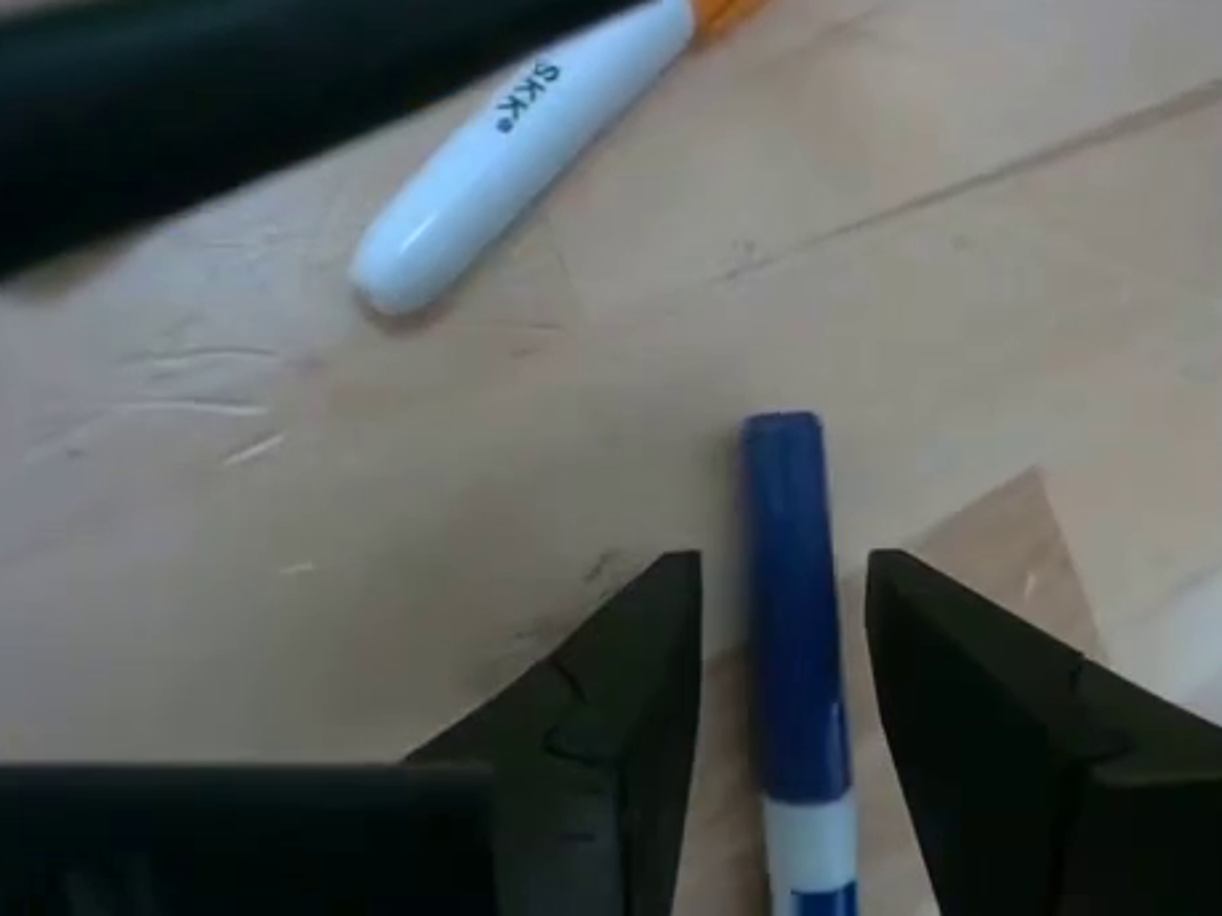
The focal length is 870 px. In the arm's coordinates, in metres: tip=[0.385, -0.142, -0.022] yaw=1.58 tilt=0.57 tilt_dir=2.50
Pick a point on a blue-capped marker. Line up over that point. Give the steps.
Blue-capped marker: pixel (786, 557)
Where the gripper would land: (790, 595)
Offset right in the picture ≈ -0.009 m
Offset up in the picture ≈ 0.006 m
Picture right, in the arm's axes = (cos(yaw), sin(yaw)) = (cos(1.58), sin(1.58)) = (-0.009, 1.000)
Picture up, in the arm's axes = (-sin(yaw), cos(yaw)) = (-1.000, -0.009)
Move = offset right × picture right + offset up × picture up = -0.009 × (-0.009, 1.000) + 0.006 × (-1.000, -0.009) = (-0.006, -0.009) m
New position = tip + move = (0.385, -0.142) + (-0.006, -0.009) = (0.379, -0.151) m
Distance to move = √((-0.006)² + (-0.009)²) = 0.011 m
Already lined up (within 0.02 m)? 0.011 < 0.02, so yes
